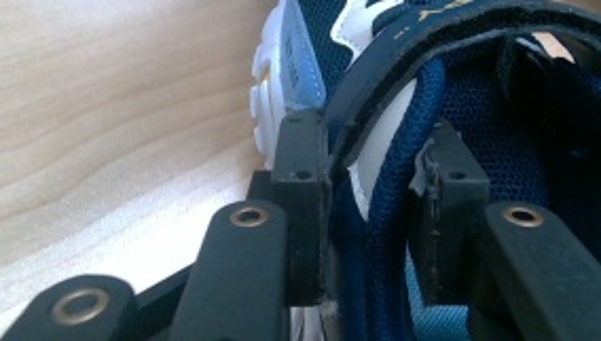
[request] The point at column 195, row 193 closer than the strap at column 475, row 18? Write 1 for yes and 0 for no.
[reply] 0
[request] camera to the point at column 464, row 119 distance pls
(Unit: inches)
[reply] 5.0in
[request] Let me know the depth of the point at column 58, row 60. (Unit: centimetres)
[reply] 20.6cm
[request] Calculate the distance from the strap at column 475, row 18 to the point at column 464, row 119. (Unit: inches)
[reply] 1.7in
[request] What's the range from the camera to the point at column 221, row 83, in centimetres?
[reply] 21.6cm
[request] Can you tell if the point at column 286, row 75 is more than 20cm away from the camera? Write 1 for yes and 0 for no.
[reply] 0
